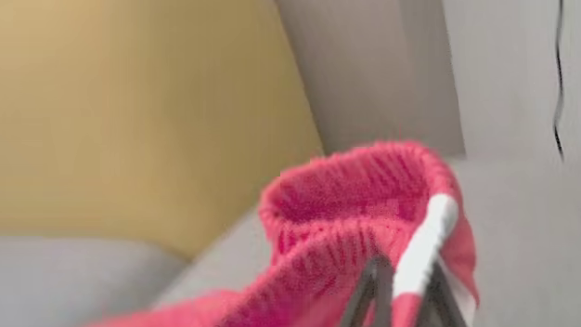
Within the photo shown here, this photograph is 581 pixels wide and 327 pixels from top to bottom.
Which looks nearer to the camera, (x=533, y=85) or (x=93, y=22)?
(x=93, y=22)

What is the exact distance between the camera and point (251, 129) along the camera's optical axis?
683 millimetres

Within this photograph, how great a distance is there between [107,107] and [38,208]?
293 millimetres

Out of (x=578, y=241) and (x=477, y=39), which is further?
(x=477, y=39)

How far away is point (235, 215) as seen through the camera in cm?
66.2

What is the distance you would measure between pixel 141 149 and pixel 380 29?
38.8 cm

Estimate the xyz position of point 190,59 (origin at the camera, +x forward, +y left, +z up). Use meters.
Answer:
(0.618, 0.115, 0.123)

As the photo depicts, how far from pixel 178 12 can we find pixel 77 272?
1.091 ft

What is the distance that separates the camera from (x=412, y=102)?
75.7 cm

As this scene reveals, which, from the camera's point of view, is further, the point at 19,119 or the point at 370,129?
the point at 370,129

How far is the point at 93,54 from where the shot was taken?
0.596m

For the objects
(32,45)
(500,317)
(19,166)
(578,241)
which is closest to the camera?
(500,317)

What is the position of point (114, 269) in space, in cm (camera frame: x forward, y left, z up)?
(59.2, 20.8, -13.0)

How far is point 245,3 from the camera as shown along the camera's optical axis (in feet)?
2.310

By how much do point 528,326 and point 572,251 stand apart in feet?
0.254

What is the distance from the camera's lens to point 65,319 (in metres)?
0.519

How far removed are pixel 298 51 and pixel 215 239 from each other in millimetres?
352

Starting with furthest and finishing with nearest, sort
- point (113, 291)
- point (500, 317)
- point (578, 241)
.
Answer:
point (113, 291) → point (578, 241) → point (500, 317)

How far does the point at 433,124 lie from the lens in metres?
0.791

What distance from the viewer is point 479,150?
931 mm

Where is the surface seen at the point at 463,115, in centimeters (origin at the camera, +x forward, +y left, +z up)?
(91.9, -35.6, 10.4)

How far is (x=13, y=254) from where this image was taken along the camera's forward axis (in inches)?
27.96

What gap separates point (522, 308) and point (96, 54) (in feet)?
1.761
